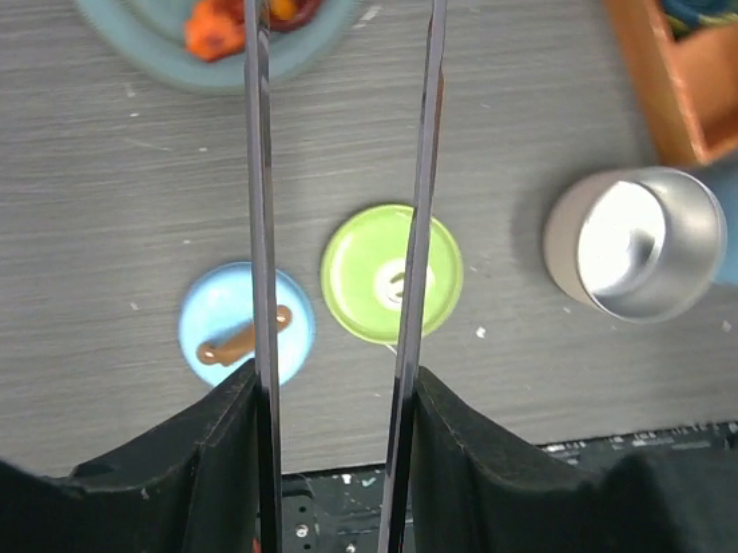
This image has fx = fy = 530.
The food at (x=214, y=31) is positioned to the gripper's left.
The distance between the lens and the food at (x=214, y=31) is 35.8 cm.
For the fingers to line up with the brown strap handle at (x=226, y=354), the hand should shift 8.7 cm to the left.
